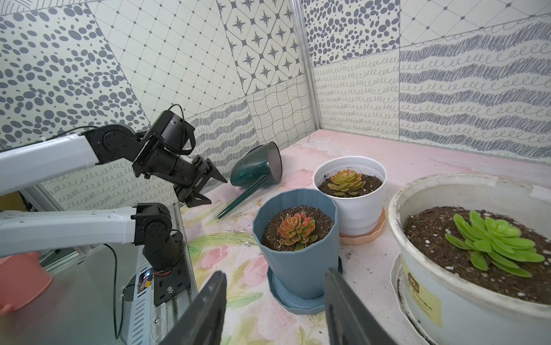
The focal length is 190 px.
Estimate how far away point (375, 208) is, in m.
0.33
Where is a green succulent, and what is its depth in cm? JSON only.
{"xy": [496, 242], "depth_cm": 18.6}
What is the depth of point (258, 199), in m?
0.61
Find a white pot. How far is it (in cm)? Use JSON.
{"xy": [469, 315], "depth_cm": 17.5}
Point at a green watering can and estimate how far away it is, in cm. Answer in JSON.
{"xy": [257, 170], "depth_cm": 61.2}
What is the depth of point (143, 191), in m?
0.69
